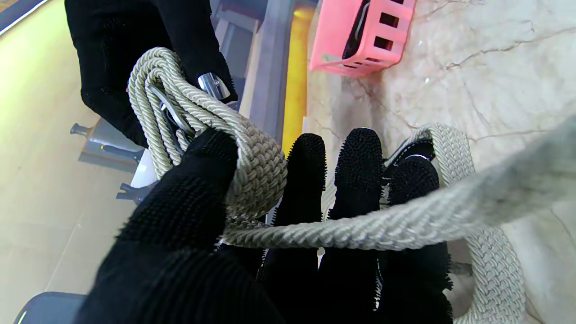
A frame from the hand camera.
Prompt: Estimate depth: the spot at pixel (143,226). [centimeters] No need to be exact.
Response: 6 centimeters

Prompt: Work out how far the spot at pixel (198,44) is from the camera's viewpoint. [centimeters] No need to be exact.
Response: 13 centimeters

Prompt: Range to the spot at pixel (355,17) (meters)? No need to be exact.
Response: 0.35 meters

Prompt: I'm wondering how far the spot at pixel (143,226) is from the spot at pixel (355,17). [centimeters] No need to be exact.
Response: 40 centimeters

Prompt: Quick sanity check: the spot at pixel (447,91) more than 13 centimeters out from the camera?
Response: yes

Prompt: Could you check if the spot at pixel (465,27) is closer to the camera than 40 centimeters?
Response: yes

